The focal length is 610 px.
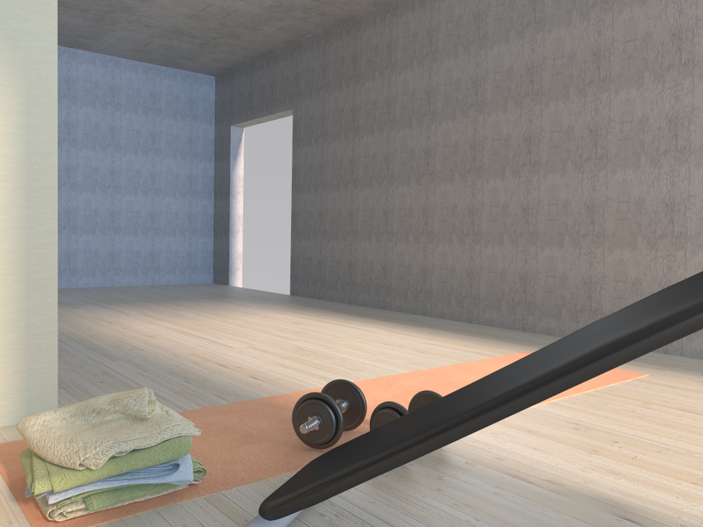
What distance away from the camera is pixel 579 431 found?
83.7 inches

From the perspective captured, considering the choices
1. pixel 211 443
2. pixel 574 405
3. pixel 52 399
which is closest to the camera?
pixel 211 443

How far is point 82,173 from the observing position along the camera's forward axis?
23.4 feet

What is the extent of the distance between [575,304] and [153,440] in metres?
3.27

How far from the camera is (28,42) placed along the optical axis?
6.71 ft

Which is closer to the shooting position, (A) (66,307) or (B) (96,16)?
(A) (66,307)

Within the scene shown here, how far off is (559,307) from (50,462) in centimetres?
350

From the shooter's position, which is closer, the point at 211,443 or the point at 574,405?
the point at 211,443

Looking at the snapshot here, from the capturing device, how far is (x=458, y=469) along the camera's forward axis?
1.75 m

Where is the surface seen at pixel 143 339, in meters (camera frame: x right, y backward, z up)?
(-1.29, -3.78, -0.47)

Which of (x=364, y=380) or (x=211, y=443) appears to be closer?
(x=211, y=443)

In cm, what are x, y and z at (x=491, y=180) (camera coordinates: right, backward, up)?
(106, -462, 63)

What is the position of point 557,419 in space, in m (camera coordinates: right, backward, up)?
(0.77, -2.26, -0.58)

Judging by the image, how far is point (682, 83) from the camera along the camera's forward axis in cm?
355

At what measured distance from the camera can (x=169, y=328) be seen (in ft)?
13.9

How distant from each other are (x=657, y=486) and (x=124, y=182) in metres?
7.00

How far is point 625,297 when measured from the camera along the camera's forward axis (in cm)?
382

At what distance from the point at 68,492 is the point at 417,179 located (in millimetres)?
4211

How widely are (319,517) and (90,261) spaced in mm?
6573

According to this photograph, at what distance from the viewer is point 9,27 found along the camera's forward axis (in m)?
2.01

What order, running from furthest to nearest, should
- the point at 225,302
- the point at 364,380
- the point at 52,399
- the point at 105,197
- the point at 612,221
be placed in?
the point at 105,197, the point at 225,302, the point at 612,221, the point at 364,380, the point at 52,399

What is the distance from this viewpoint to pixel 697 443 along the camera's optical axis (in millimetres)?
2020

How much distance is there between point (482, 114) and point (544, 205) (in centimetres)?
91
